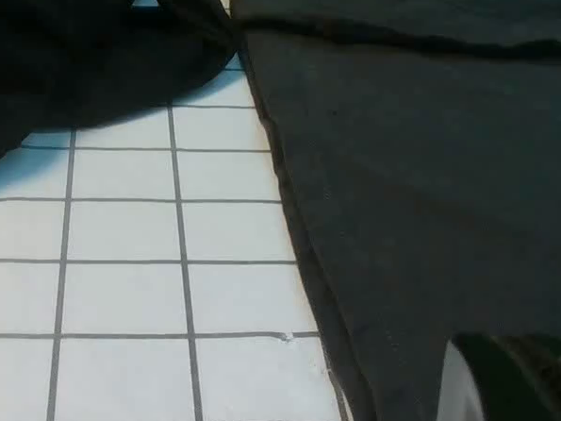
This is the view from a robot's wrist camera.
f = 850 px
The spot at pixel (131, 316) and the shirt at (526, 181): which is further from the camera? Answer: shirt at (526, 181)
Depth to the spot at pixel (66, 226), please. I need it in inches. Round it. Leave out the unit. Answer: 13
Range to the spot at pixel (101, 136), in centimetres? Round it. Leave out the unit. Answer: 40
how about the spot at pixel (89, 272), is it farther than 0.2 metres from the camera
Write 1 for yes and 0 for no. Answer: 1
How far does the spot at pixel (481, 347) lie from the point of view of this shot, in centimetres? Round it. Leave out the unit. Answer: 11
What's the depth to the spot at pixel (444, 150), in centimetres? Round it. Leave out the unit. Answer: 40
